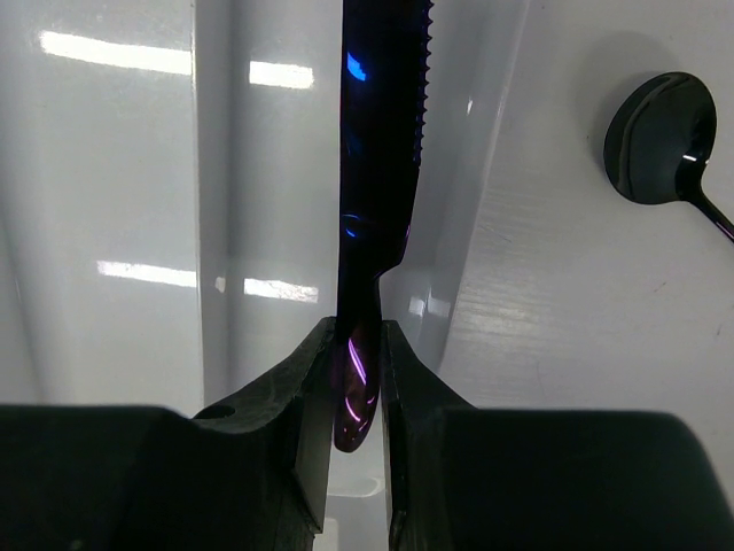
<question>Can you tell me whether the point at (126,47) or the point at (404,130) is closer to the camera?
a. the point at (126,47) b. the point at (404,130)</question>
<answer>b</answer>
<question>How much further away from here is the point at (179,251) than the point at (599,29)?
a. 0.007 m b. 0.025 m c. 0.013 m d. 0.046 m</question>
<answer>b</answer>
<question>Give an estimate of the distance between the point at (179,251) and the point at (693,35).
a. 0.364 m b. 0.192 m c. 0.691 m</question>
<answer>b</answer>
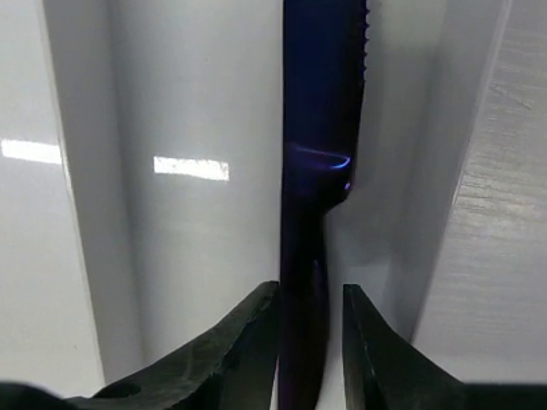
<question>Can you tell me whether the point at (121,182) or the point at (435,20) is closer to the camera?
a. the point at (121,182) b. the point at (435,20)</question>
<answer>b</answer>
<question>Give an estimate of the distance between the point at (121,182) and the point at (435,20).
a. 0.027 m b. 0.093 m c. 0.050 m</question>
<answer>b</answer>
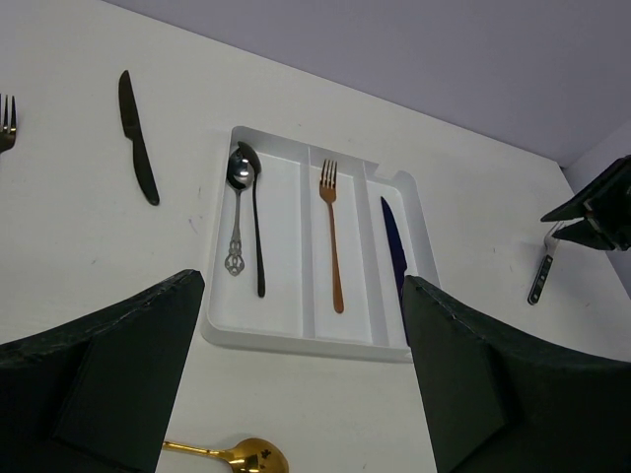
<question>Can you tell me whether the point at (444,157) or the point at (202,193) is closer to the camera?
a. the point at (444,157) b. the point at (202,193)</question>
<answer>b</answer>
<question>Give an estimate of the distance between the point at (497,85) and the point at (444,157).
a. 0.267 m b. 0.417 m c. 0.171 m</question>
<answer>c</answer>
